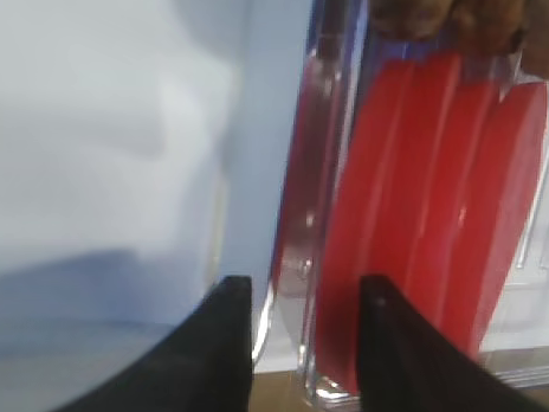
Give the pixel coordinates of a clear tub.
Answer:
[325,392]

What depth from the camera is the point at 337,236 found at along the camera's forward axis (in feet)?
0.401

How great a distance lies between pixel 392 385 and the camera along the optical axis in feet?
0.279

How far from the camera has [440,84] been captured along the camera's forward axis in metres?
0.124

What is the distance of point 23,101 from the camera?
0.460 feet

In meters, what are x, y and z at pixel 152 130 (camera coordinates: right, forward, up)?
(-0.031, 0.151, 0.019)

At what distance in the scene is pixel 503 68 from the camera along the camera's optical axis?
0.134 metres

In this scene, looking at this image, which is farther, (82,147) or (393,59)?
(82,147)

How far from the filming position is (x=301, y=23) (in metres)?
0.153

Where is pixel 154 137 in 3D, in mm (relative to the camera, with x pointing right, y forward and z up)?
(-31, 152, 18)

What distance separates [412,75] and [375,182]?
0.026 metres

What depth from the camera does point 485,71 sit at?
13.4 centimetres

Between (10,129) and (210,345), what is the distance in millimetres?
85

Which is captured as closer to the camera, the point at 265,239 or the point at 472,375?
the point at 472,375

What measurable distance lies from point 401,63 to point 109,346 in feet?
0.364

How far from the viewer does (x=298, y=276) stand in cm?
18.0

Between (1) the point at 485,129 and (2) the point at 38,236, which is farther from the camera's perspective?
(2) the point at 38,236
